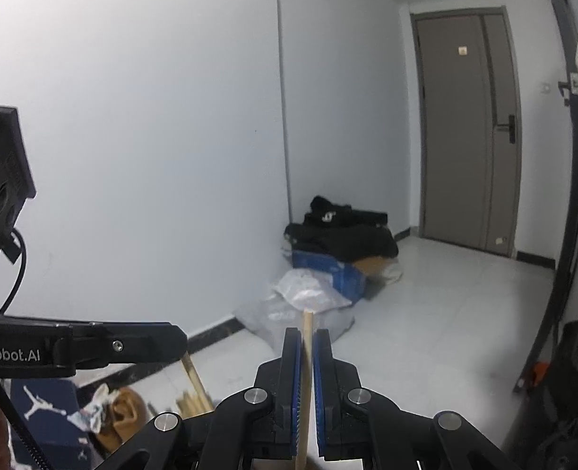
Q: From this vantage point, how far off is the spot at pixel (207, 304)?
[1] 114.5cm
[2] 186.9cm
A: [1]
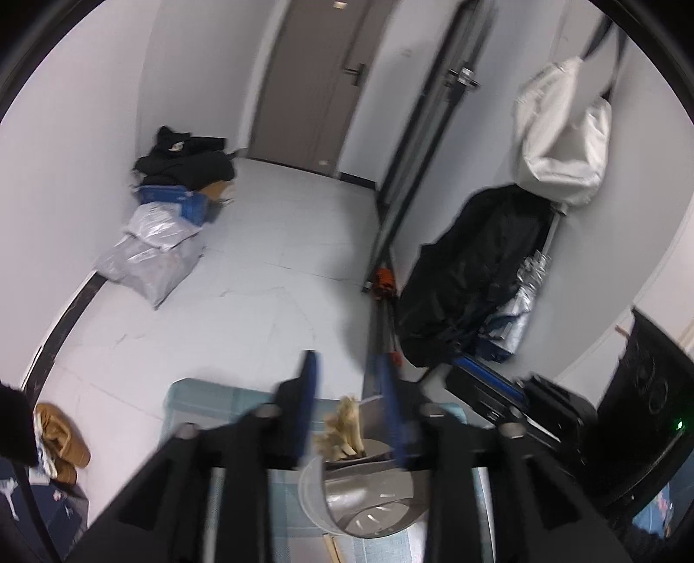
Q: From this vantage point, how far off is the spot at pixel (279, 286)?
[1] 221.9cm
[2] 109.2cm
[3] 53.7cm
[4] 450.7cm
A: [2]
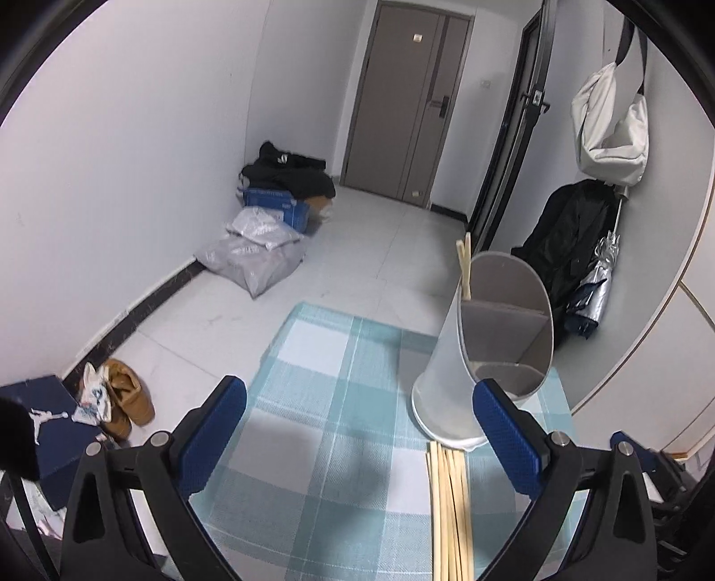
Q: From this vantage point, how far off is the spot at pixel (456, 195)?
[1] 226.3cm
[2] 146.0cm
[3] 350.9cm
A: [1]
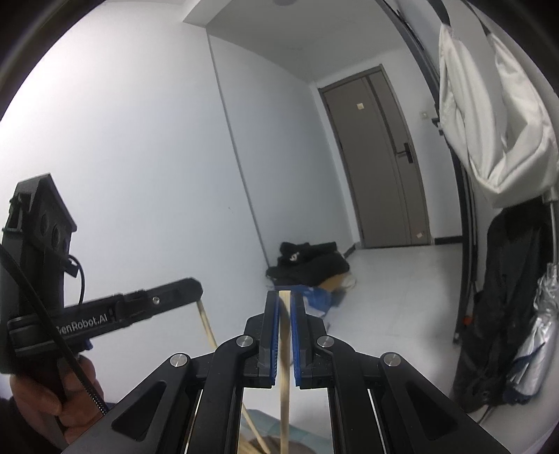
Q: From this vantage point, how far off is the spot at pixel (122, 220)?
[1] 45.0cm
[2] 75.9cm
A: [2]
